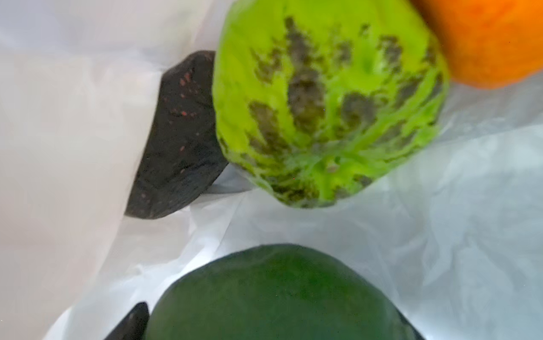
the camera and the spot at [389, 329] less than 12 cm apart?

yep

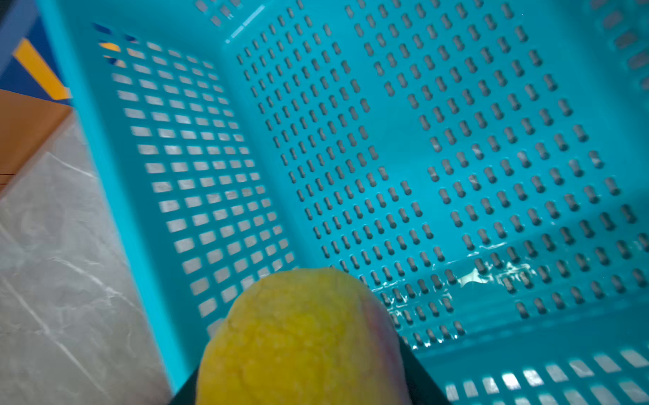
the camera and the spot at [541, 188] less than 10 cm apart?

nope

